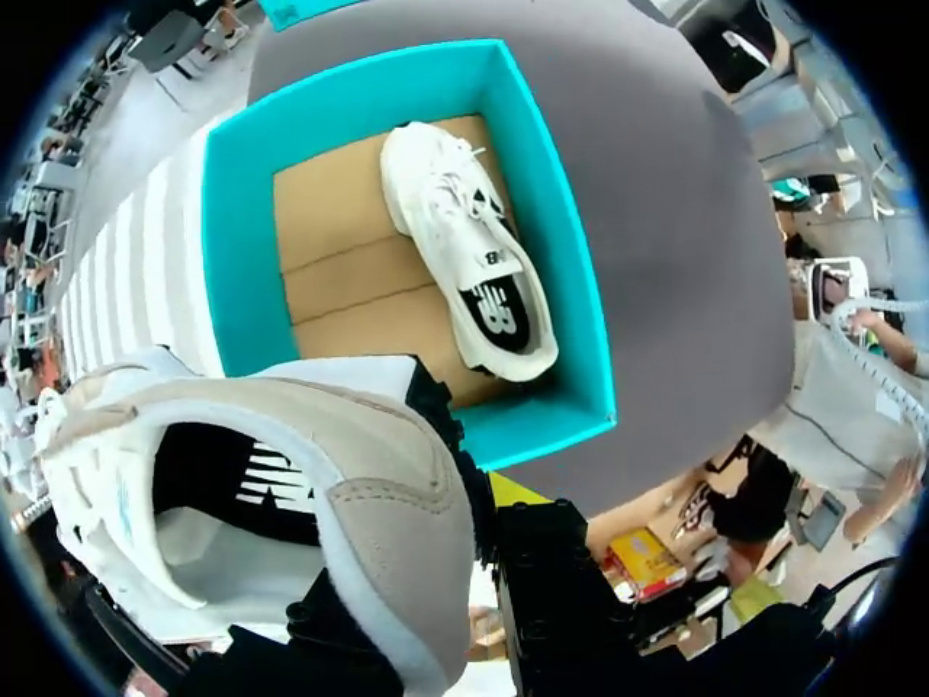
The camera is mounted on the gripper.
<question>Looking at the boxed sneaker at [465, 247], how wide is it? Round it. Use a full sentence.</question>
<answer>From the image, the width of the boxed sneaker at [465, 247] is estimated at 7 centimeters.</answer>
